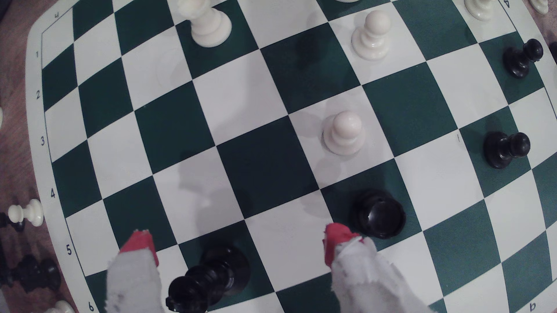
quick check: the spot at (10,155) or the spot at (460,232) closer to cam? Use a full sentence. Of the two, the spot at (10,155) and the spot at (460,232), the one nearest the camera is the spot at (460,232).
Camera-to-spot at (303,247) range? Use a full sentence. The camera's distance to the spot at (303,247) comes out to 15.8 cm.
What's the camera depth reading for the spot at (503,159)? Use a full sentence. Looking through the camera, the spot at (503,159) is about 14.4 cm away.
